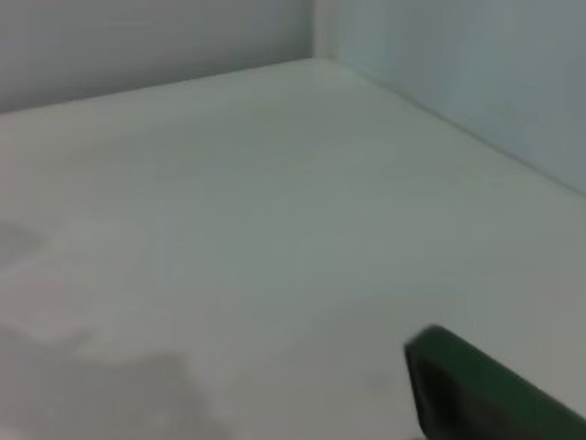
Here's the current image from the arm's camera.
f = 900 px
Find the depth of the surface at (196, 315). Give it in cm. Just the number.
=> 46.8
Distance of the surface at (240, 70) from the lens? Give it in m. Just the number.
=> 0.795
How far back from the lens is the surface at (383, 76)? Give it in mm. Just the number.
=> 769
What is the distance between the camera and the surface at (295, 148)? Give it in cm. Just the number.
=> 64.1
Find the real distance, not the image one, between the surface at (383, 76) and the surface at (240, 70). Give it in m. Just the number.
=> 0.127
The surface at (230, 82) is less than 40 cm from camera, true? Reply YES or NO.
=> NO.
